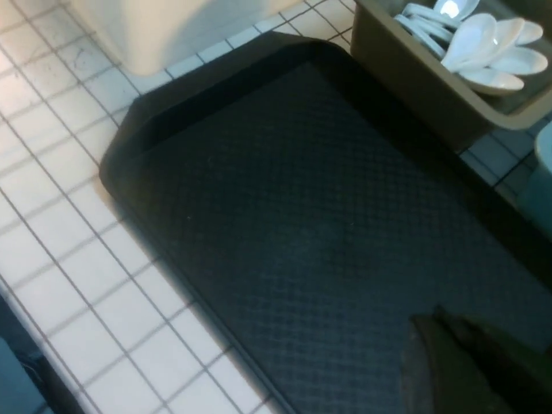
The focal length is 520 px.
Query: Checking: how far is point (319,332) from my camera right now? Report lengths in centimetres. Roughly is fine.
Result: approx. 42 cm
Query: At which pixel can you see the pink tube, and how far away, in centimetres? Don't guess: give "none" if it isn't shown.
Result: none
Query: What's the range from the camera to the black tray near (322,230)? Report lengths in centimetres. Roughly is fine. Don't guess: give "none" if it isn't shown.
Result: approx. 47 cm
